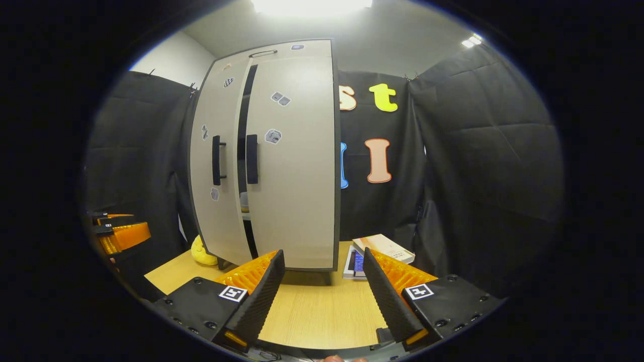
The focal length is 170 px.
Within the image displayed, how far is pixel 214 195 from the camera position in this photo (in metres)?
0.376

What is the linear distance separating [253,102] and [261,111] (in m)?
0.043

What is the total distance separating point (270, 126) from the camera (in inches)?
14.38

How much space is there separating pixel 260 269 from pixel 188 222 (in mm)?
948

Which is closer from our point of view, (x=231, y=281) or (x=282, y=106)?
(x=231, y=281)

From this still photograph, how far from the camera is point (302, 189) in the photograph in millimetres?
404

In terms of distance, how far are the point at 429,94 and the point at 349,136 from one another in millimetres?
628

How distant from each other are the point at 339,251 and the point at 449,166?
2.566 ft

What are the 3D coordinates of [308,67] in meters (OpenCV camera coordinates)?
(-0.042, -0.386, 0.346)

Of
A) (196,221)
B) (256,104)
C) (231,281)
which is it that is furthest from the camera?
(196,221)

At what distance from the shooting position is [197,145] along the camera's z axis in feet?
1.213

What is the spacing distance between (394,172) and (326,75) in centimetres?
77.1

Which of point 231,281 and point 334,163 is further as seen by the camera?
point 334,163

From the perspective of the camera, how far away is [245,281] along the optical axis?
0.081 meters

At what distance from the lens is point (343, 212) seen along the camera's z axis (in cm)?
91.9

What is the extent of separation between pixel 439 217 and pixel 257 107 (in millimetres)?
1044

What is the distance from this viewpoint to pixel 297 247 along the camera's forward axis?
1.410ft

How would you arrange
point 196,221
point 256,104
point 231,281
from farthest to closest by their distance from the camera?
1. point 196,221
2. point 256,104
3. point 231,281

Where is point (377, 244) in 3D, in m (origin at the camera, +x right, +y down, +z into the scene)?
(0.240, 0.300, 0.632)

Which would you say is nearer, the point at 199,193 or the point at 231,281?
the point at 231,281

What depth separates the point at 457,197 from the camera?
23.72 inches

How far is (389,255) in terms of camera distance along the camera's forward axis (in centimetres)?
52.8

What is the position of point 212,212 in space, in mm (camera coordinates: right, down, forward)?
(-332, 97, 391)
